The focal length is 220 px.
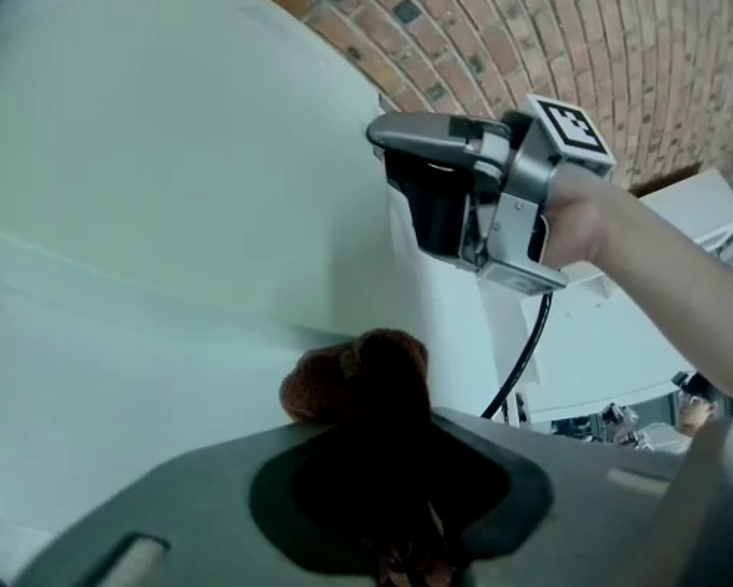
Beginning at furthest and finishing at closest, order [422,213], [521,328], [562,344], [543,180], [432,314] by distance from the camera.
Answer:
[562,344], [521,328], [432,314], [422,213], [543,180]

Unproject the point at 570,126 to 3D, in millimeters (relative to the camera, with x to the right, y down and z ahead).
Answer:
(141, -125, 98)

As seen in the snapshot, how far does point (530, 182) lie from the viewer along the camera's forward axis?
108 mm

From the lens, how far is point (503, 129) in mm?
119

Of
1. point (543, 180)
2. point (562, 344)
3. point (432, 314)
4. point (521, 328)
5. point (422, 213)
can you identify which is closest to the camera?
point (543, 180)

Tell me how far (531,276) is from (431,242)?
0.302 ft

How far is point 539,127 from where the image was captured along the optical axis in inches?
3.98

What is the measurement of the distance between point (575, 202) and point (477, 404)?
27.6 cm

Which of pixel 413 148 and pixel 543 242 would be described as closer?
pixel 543 242

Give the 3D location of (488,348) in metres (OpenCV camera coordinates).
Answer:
(0.223, 0.102, 0.362)

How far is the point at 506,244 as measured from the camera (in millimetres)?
120

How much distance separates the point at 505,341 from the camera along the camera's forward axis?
825 millimetres

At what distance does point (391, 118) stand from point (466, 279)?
1.051 feet

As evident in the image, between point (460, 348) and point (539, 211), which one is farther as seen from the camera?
point (460, 348)

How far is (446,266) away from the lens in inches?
13.36

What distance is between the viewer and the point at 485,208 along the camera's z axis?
0.425ft

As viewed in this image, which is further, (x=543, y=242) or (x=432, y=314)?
(x=432, y=314)

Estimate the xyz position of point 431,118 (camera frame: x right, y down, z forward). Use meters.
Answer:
(0.043, -0.126, 0.131)

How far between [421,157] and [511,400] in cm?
100.3

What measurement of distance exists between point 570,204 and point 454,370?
0.717ft

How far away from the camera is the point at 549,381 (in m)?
1.441

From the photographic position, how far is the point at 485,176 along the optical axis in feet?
0.448

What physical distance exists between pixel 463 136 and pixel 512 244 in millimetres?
81
